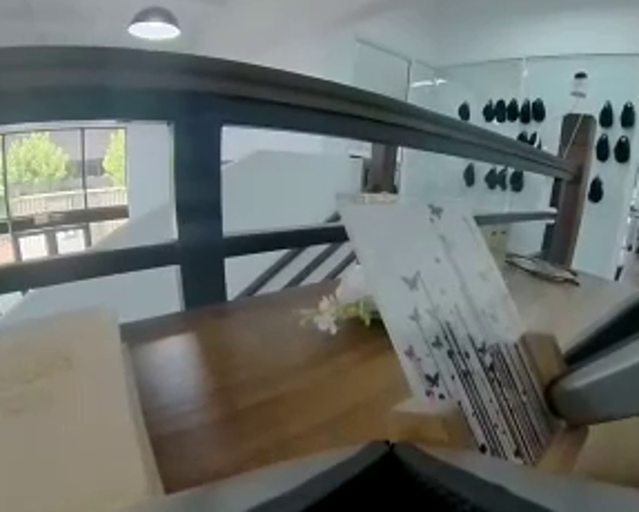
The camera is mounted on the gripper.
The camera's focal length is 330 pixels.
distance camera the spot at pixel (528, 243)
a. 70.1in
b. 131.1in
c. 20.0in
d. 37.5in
b
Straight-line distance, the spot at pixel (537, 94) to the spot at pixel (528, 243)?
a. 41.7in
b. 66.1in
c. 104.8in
b
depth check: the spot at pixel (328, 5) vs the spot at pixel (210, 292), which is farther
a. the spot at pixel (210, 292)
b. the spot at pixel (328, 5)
b
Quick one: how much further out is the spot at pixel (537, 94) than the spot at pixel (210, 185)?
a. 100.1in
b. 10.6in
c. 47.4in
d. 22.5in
a
